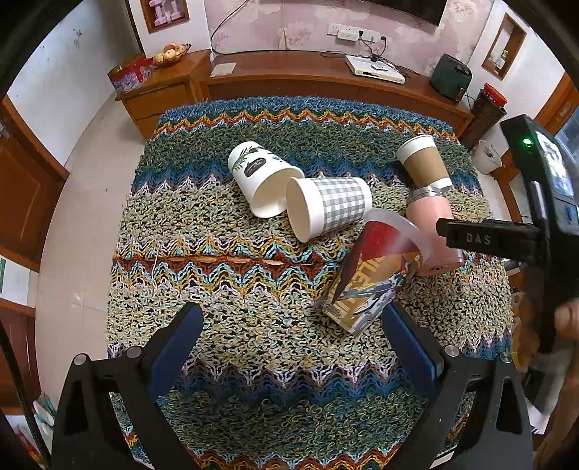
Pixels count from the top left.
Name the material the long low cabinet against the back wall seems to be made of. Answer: Wood
Can you measure the grey checked cup @ (329,208) to the low cabinet @ (159,94), in cm? A rough figure will do. Don't use digits. Answer: One hundred eighteen centimetres
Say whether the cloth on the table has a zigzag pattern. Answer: Yes, it does
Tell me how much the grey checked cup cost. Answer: Can't tell from the photo
